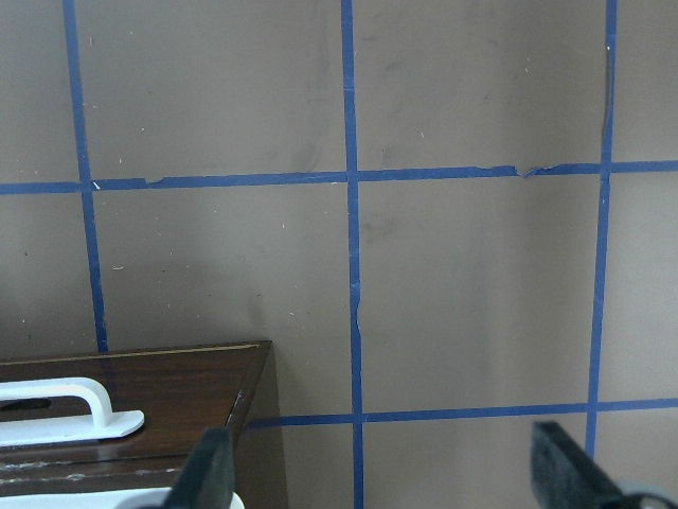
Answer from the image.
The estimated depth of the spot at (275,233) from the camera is 18 in.
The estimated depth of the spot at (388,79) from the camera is 17 in.
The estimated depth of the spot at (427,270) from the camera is 19 in.
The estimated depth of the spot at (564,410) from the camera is 20 in.
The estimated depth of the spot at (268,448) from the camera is 19 in.
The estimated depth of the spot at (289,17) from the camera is 17 in.
